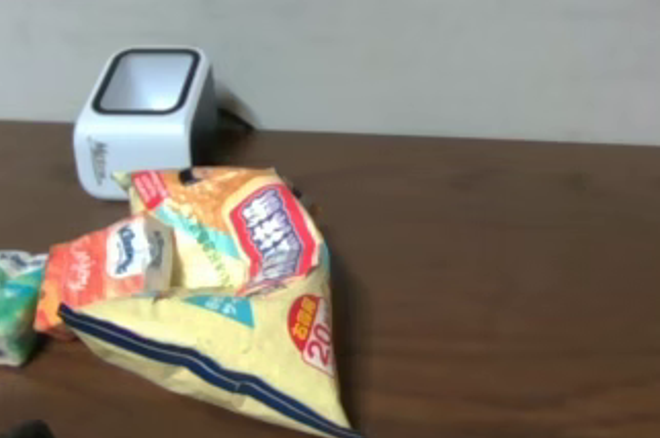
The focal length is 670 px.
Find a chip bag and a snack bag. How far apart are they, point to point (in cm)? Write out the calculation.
Chip bag: pixel (226, 340), depth ≈ 27.8 cm
Snack bag: pixel (117, 263), depth ≈ 34.8 cm
Gap across the image ≈ 7.9 cm
Depth gap = 34.8 − 27.8 = 7.0 cm
Straight-line distance = √(gap across the image² + depth gap²) = √(7.9² + 7.0²) = 10.6 cm
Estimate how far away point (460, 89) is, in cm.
58.5
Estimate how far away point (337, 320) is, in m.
0.387
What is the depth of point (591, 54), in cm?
55.6
